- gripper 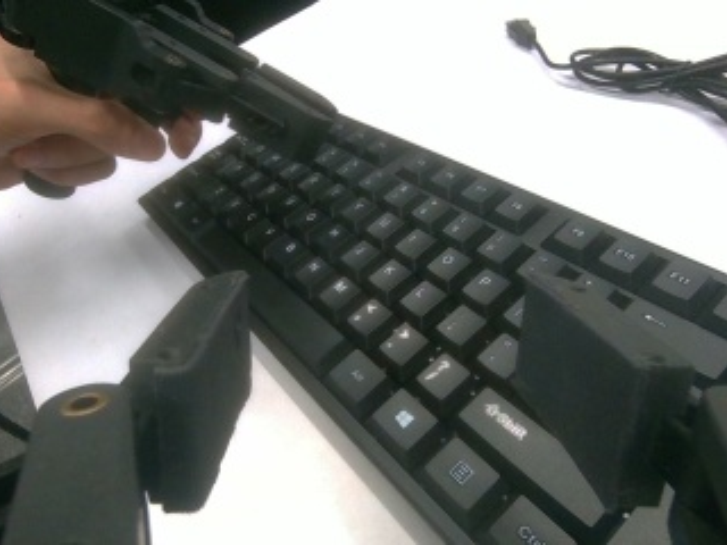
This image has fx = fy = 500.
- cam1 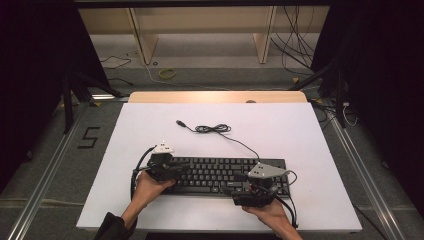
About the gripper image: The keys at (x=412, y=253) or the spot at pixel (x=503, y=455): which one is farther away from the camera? The keys at (x=412, y=253).
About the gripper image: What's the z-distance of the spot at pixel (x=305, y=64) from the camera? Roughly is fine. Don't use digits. Forty-two centimetres.
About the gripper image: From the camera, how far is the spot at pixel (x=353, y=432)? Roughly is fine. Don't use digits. Sixteen centimetres.
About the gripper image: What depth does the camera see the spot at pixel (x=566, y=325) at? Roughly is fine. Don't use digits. Eight centimetres.
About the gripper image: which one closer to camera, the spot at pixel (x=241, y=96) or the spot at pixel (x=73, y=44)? The spot at pixel (x=73, y=44).
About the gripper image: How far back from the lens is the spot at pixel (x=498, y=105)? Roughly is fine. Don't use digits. Thirty-one centimetres.
